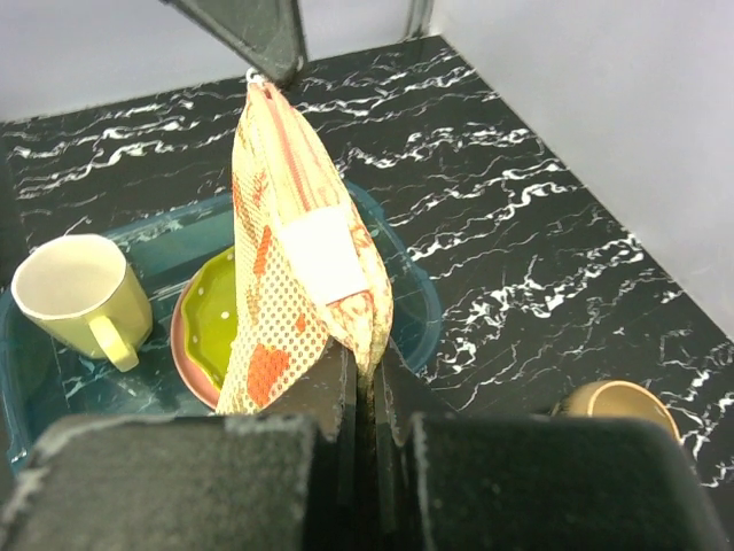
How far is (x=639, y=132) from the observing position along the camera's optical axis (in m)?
0.56

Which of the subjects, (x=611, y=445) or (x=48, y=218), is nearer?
(x=611, y=445)

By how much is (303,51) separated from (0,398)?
1.236 ft

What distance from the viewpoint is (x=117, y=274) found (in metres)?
0.38

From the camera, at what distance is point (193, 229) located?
18.00 inches

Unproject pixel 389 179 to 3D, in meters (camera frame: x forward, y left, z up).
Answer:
(0.616, -0.024, 0.138)

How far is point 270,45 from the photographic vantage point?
157mm

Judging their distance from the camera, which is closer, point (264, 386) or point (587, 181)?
point (264, 386)

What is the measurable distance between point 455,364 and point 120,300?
1.086 ft

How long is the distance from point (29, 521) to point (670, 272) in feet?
2.32

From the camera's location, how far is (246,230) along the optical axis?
180 millimetres

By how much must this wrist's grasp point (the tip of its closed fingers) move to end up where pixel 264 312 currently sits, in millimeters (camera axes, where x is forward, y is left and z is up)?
(17, 38, 7)

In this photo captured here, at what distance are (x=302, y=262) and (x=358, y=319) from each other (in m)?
0.02

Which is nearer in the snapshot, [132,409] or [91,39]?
[132,409]

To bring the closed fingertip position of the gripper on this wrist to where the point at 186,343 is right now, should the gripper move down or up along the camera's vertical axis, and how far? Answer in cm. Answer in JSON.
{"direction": "down", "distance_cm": 4.0}

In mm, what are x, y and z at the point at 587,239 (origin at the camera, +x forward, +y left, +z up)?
(610, -295, 56)

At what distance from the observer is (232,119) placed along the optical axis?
63.5cm

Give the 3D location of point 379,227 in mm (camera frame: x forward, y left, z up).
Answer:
(471, -8, 55)

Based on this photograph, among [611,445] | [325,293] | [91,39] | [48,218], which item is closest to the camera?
[611,445]

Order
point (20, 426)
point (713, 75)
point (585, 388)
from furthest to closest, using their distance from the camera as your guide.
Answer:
point (713, 75), point (585, 388), point (20, 426)

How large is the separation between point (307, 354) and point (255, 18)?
117mm

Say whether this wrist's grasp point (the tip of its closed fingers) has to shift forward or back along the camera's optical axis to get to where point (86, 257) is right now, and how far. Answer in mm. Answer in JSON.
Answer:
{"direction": "forward", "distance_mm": 235}

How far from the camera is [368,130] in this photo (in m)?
0.66

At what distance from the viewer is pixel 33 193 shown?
529 millimetres

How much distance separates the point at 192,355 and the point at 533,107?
60.8 centimetres

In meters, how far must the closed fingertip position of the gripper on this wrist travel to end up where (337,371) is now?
0.05

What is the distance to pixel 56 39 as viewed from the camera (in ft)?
1.91
